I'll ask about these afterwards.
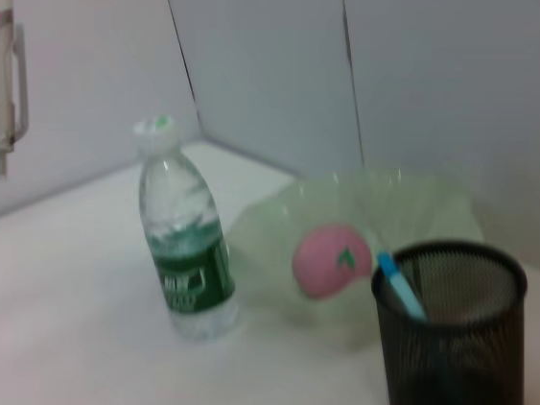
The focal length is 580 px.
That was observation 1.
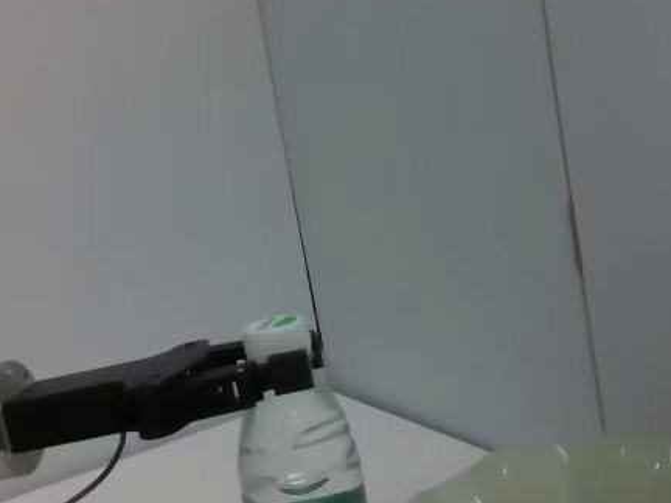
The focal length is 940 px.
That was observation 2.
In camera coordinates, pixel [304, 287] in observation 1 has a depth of 482 mm.
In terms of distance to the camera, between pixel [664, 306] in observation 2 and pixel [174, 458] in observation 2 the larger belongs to pixel [174, 458] in observation 2.
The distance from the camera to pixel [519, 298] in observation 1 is 307 mm.
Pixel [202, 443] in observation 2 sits 876 mm from the camera.
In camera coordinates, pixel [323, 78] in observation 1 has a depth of 625 mm.
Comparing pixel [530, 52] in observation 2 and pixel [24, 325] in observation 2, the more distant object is pixel [24, 325] in observation 2.
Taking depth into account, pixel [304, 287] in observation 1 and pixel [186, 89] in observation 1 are 529 mm apart.
